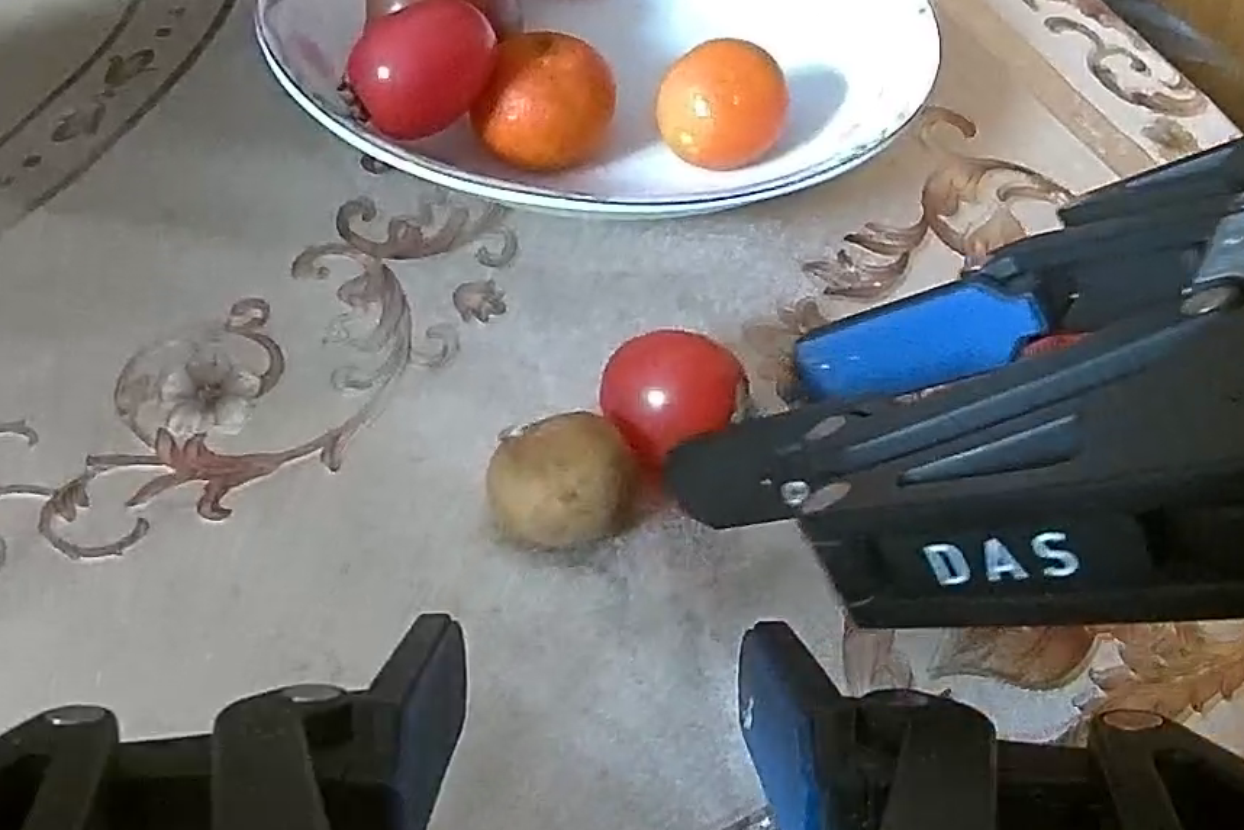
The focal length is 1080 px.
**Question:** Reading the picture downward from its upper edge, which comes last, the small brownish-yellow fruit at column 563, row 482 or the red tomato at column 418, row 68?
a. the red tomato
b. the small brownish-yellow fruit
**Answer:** b

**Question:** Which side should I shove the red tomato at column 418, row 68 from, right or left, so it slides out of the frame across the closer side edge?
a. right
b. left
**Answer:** a

